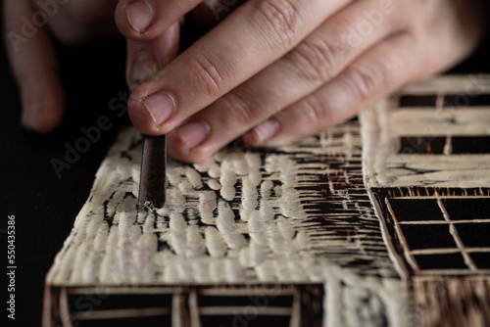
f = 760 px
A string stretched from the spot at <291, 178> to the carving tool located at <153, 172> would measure 4.8 cm.
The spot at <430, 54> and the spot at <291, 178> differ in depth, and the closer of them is the spot at <291, 178>.
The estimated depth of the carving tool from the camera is 25.1 cm.
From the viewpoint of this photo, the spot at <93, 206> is 24.9 cm away.
